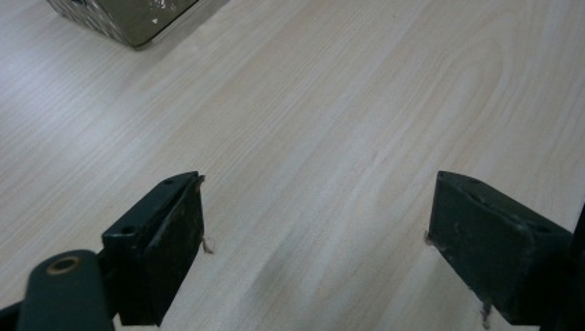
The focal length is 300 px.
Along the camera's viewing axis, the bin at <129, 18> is 8.4 in out.
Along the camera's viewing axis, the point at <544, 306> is 2.5 in out.
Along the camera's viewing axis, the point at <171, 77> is 8.2 in out.
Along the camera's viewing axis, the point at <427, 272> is 4.6 in out.
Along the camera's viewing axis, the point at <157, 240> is 2.7 in out.
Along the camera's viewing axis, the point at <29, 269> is 5.9 in out.
